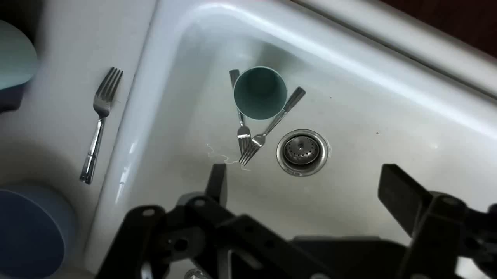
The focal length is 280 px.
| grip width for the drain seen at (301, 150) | 11.7 centimeters. |
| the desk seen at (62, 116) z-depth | 44.4 centimeters. |
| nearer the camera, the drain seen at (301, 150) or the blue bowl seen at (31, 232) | The blue bowl. |
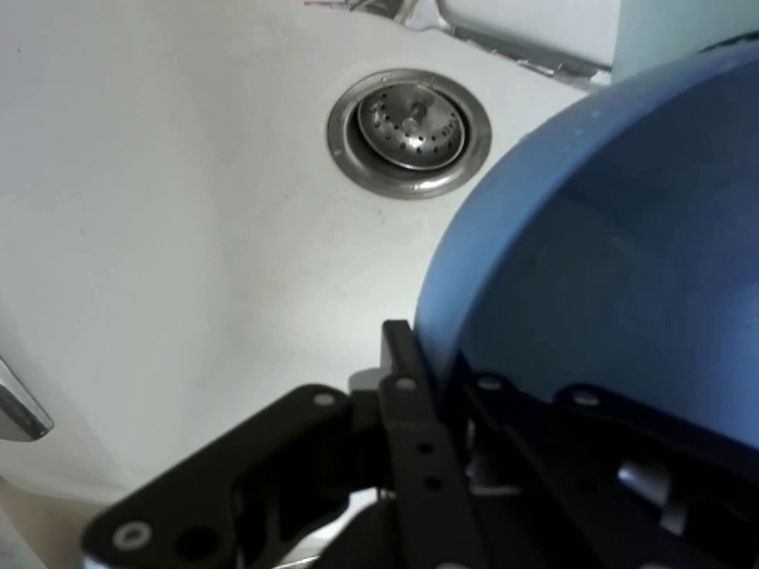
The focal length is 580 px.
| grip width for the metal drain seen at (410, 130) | 11.7 centimeters. |
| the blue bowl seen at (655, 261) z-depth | 18.6 centimeters. |
